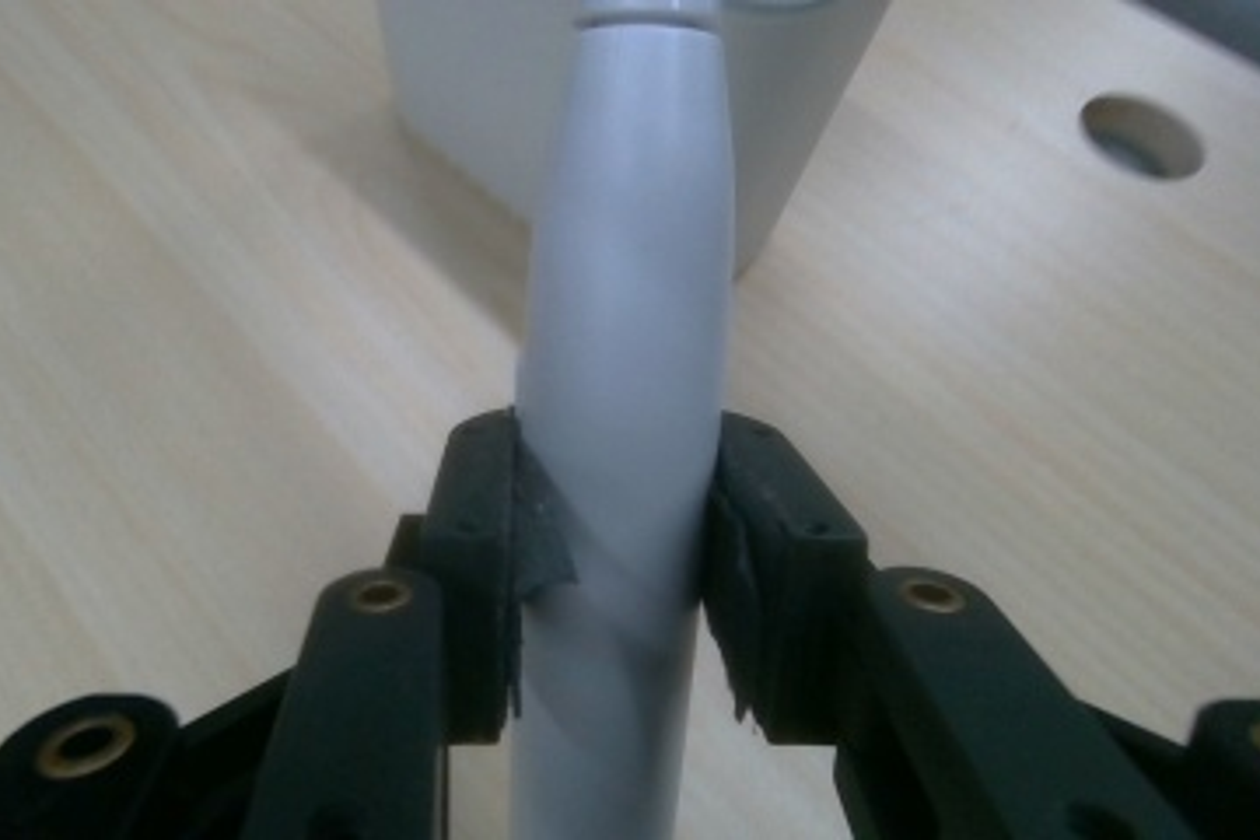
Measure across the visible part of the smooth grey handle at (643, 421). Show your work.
Physical size ~ 2.4 cm
Edges: (515, 411), (717, 428)
Size in pixels = sqrt((717 - 515)**2 + (428 - 411)**2) = 203 px
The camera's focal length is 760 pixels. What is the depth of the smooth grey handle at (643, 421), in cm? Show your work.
Depth = focal length * physical size / size in pixels = 760 * 2.4 / 203 = 9.0 cm
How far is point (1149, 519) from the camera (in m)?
0.23
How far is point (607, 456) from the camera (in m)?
0.09
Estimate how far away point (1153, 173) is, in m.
0.32
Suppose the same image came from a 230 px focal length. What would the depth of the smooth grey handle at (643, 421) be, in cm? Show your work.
Depth = focal length * physical size / size in pixels = 230 * 2.4 / 203 = 2.7 cm
